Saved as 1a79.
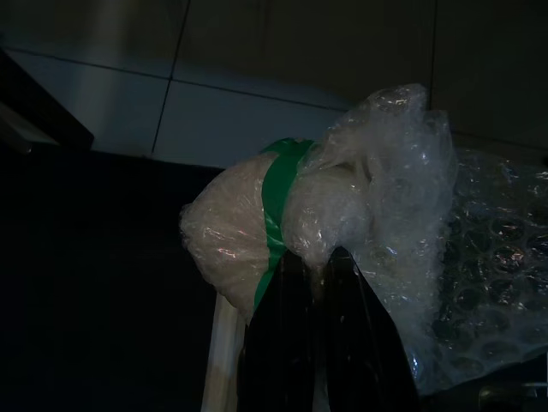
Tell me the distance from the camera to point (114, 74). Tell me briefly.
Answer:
The z-distance from the camera to point (114, 74) is 79.7 centimetres.
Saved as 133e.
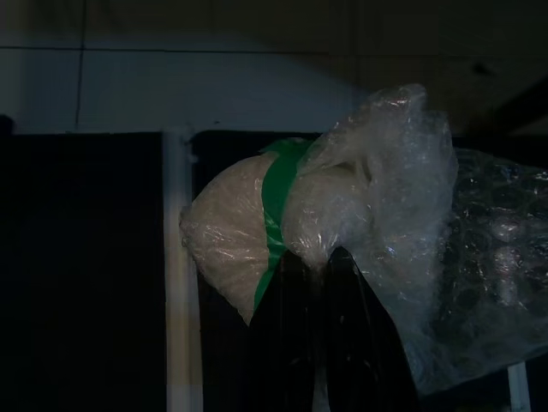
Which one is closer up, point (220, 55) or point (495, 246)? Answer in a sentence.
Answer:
From the camera's viewpoint, the closer of point (220, 55) and point (495, 246) is point (495, 246).
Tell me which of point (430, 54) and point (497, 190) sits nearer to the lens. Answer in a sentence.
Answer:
Comparing point (430, 54) with point (497, 190), the nearer to the camera is point (497, 190).
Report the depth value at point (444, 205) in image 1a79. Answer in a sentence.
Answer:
In camera coordinates, point (444, 205) in image 1a79 has a depth of 12.1 centimetres.
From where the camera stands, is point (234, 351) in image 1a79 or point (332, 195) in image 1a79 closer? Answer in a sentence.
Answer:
From the camera's viewpoint, the closer of point (234, 351) in image 1a79 and point (332, 195) in image 1a79 is point (332, 195) in image 1a79.
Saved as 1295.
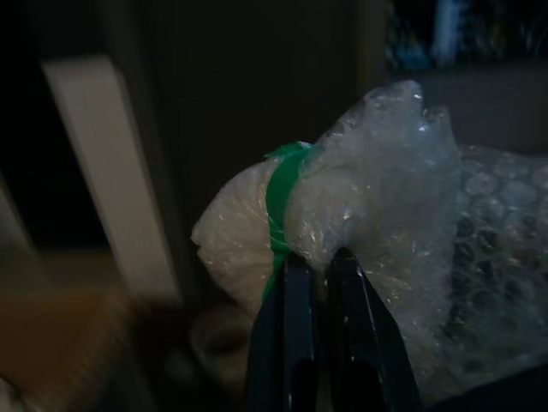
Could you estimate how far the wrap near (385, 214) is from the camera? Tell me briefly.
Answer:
The wrap near (385, 214) sits 10.5 centimetres from the camera.
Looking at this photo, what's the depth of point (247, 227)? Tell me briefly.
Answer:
In camera coordinates, point (247, 227) has a depth of 12.1 centimetres.
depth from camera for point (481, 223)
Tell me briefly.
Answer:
The camera depth at point (481, 223) is 12.0 centimetres.
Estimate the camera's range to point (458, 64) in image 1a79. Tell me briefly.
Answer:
The depth of point (458, 64) in image 1a79 is 86.8 centimetres.
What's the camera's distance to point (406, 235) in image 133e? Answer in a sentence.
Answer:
Relative to the camera, point (406, 235) in image 133e sits at a depth of 11.6 centimetres.
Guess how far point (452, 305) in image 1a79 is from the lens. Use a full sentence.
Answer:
The camera's distance to point (452, 305) in image 1a79 comes out to 12.3 centimetres.
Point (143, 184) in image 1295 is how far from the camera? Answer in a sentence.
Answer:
Point (143, 184) in image 1295 has a depth from the camera of 83.8 centimetres.
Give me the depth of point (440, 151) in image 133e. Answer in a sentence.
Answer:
Measured from the camera, point (440, 151) in image 133e is 12.0 centimetres away.
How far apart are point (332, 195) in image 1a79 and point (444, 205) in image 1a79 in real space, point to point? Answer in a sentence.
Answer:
The straight-line distance between point (332, 195) in image 1a79 and point (444, 205) in image 1a79 is 4.6 centimetres.
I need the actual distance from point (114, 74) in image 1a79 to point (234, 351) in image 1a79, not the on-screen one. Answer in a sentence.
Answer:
The 3D distance between point (114, 74) in image 1a79 and point (234, 351) in image 1a79 comes to 66.5 centimetres.
